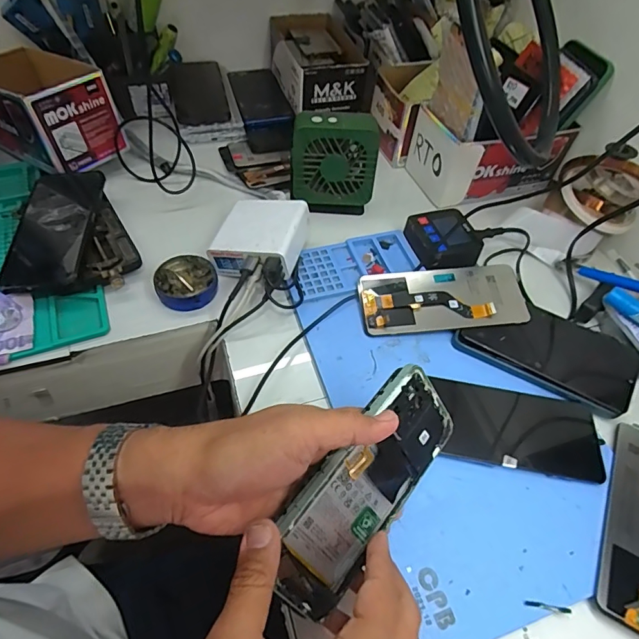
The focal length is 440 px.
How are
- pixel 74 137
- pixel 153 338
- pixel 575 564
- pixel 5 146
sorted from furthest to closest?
pixel 5 146
pixel 74 137
pixel 153 338
pixel 575 564

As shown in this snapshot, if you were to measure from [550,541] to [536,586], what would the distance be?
0.036 meters

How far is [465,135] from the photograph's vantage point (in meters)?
0.504

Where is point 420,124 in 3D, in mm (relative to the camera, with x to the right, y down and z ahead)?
(129, -248, 565)

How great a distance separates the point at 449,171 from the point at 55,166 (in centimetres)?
46.2

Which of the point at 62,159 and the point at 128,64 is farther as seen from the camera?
the point at 128,64

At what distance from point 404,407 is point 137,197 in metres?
0.431

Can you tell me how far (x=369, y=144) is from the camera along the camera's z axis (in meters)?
0.488

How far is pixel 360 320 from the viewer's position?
0.446 meters

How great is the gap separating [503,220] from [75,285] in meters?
0.487

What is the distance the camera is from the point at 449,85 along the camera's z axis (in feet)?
1.632

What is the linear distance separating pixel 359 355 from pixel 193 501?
0.222 meters

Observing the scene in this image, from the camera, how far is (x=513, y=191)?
590mm

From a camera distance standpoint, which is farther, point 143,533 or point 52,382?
point 52,382

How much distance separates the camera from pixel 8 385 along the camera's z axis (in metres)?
0.416

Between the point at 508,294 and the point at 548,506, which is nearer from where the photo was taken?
the point at 548,506

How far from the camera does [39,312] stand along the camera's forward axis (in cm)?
43.0

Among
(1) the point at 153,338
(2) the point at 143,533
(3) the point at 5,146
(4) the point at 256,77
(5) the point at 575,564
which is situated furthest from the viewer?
(4) the point at 256,77

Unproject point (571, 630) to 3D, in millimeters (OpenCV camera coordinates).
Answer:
(178, 219, 314)

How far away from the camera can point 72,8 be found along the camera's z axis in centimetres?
54.7

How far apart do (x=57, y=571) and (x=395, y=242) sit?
0.487m

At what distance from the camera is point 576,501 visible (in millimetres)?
361

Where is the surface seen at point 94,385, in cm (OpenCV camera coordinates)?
(-23.4, 6.9, 46.3)
